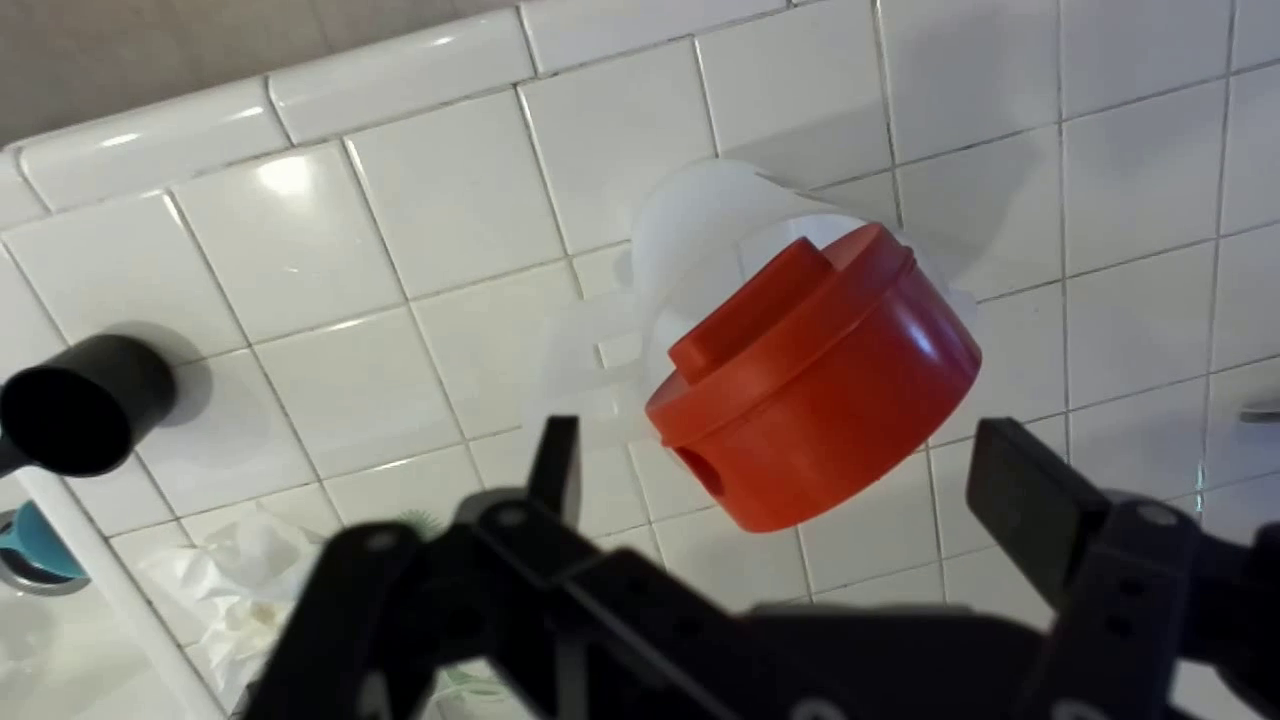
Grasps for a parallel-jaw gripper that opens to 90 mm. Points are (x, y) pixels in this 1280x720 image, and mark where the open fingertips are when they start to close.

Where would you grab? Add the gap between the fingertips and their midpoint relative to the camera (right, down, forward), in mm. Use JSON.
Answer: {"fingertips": [[178, 543], [306, 576]], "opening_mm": 90, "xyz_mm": [-292, 145, 537]}

